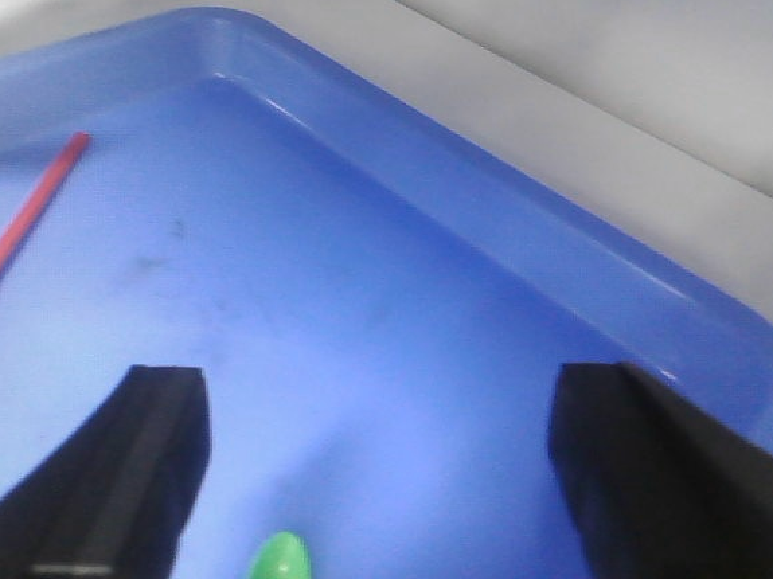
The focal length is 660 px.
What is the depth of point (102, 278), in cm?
24.3
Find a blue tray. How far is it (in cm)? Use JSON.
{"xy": [379, 296], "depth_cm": 25.2}
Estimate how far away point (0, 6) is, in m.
0.388
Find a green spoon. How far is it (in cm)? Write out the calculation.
Location: (281, 559)
Edges: (257, 555), (308, 555)
Size in the image = 308 − 257 = 51 px
Actual size ≈ 1.3 cm
Depth = focal length × actual size ÷ size in the image = 660 × 1.3 ÷ 51 = 16.8 cm
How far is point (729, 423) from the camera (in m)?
0.214
